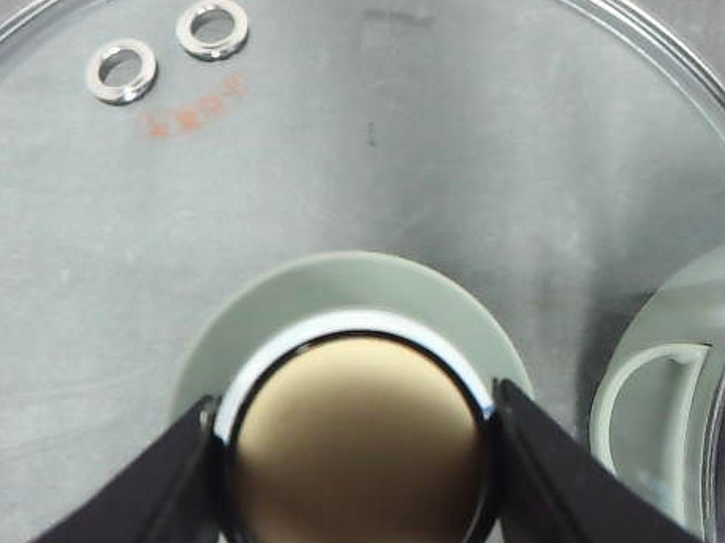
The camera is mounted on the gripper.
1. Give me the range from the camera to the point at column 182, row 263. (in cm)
That's 43.5 centimetres.
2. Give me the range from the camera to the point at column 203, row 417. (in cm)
The point at column 203, row 417 sits about 11.3 centimetres away.
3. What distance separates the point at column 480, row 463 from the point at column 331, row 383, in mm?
They're about 25 millimetres apart.
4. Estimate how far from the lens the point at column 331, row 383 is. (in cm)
Estimated at 10.8 centimetres.
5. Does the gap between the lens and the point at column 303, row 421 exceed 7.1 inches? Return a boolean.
False
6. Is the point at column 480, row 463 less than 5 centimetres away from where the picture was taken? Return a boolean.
False
